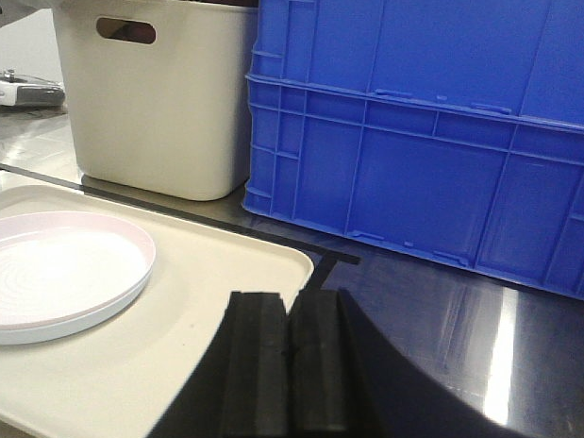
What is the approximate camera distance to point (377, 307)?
1.380ft

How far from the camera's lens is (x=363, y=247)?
0.508 meters

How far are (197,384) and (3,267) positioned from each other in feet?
1.363

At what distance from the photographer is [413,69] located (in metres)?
0.423

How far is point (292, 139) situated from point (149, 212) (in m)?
0.178

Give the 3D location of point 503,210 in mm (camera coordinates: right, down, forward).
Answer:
(198, -8, 442)

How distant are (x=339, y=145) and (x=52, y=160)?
43.7 cm

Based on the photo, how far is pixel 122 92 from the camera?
535mm

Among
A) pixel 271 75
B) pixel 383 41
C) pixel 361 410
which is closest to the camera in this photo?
pixel 361 410

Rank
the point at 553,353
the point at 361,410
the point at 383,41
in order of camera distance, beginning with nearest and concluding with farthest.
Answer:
the point at 361,410 → the point at 553,353 → the point at 383,41

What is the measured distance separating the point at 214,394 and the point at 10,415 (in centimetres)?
27.5

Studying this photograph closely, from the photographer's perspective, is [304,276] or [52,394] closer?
[52,394]

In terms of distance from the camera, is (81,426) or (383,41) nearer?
(81,426)

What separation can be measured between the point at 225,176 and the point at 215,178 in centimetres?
1.2

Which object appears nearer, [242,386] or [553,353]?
[242,386]

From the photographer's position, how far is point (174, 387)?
12.53 inches

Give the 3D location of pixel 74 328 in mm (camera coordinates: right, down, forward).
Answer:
(-161, 81, 350)

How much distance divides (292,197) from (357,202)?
0.073 meters

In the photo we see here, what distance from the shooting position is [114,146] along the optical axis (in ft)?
1.890

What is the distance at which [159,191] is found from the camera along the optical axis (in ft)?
1.920

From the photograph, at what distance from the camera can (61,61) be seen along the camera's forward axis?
55.5 cm

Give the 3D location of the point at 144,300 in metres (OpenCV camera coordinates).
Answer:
(-0.124, 0.069, 0.395)

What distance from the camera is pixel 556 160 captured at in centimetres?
40.2
